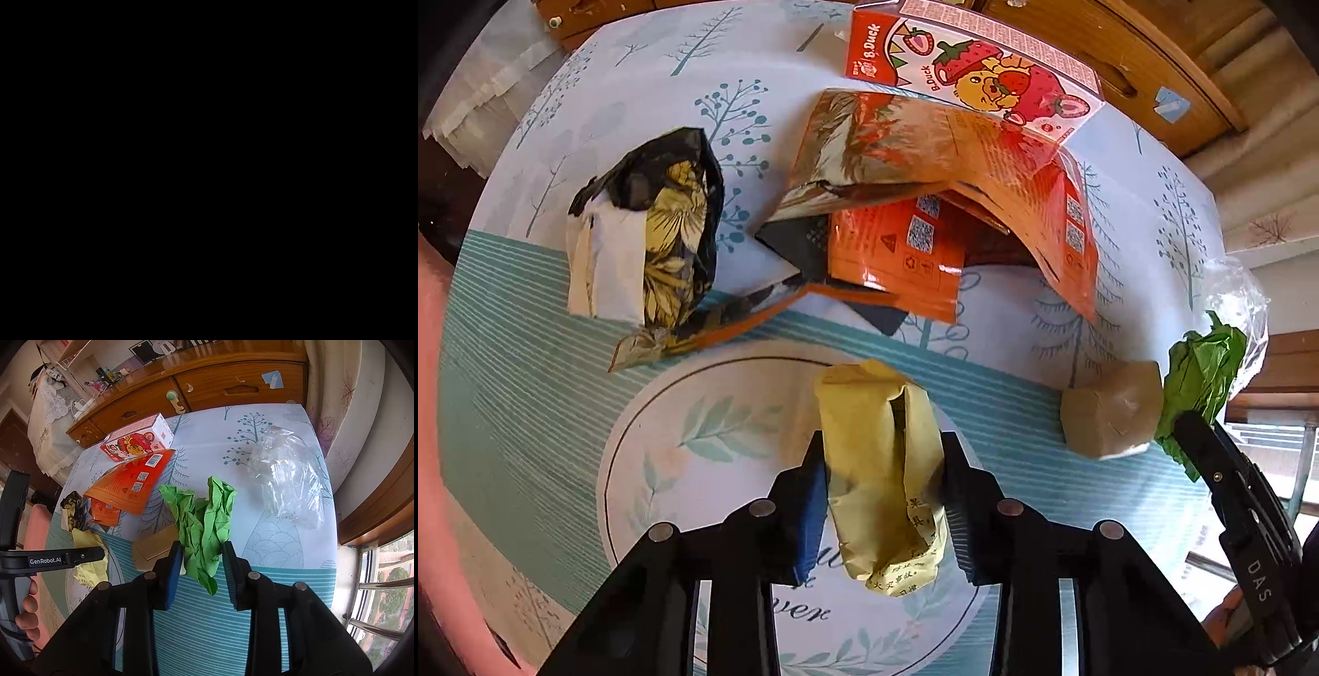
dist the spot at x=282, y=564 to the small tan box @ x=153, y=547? Around 4.7 in
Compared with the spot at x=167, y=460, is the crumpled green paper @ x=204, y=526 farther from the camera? No
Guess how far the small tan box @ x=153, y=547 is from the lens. Around 5.6 in
